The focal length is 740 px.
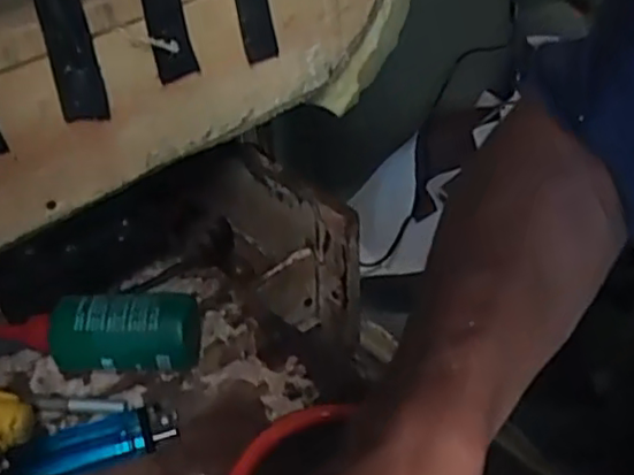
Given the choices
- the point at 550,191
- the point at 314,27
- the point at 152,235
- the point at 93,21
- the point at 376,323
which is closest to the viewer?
the point at 550,191

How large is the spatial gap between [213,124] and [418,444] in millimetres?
346

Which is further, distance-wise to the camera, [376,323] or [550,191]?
[376,323]

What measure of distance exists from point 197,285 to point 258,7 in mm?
204

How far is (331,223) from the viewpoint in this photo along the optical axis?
1.778ft

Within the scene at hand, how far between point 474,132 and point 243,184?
460 millimetres

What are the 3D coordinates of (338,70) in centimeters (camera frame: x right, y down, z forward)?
(1.8, -13.5, 60.4)

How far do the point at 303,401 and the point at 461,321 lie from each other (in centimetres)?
14.2

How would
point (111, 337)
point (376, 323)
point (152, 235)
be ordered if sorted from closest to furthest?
point (111, 337) → point (152, 235) → point (376, 323)

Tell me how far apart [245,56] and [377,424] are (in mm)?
283

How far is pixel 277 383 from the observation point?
0.394 meters

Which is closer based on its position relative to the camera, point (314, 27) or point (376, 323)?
point (314, 27)

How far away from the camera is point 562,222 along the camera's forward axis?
32.7 centimetres

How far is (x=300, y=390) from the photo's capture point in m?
0.389

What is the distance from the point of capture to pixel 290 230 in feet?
1.906

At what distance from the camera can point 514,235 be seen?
12.16 inches

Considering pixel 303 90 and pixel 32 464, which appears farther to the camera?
pixel 303 90

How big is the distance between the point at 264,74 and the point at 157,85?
3.59 inches

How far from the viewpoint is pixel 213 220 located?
625 millimetres

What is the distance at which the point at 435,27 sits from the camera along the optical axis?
121.4cm

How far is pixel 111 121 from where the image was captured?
18.36 inches

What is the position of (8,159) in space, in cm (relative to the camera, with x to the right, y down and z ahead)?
(-18.2, -4.6, 42.7)

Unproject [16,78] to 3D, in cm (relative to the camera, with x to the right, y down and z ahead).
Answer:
(-17.2, -9.1, 41.4)
